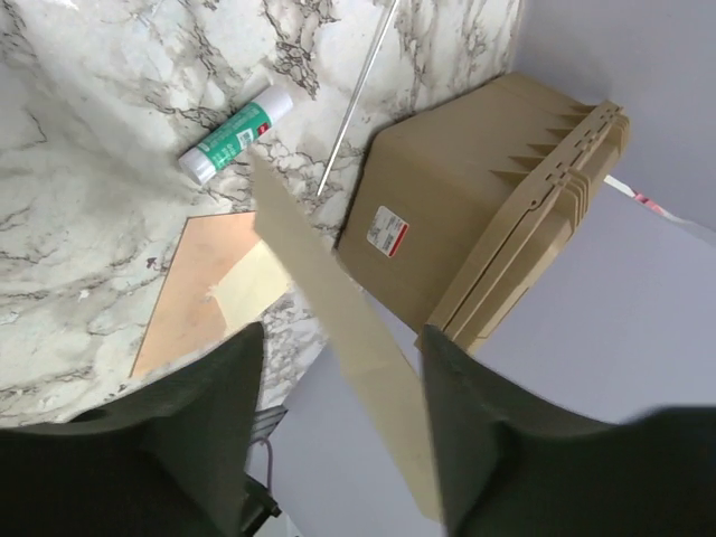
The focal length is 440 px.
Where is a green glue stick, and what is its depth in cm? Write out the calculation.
Location: (219, 148)
Endpoints: (188, 174), (286, 93)
Apparent size = √((286 - 188)² + (174 - 93)²) = 127 px
Physical size ≈ 8.2 cm
Depth = focal length · physical size / apparent size = 440 · 8.2 / 127 = 28.4 cm
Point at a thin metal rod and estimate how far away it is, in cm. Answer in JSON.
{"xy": [359, 84], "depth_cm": 37.7}
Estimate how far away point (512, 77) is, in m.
0.693
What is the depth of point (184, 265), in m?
0.332
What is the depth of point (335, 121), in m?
0.383
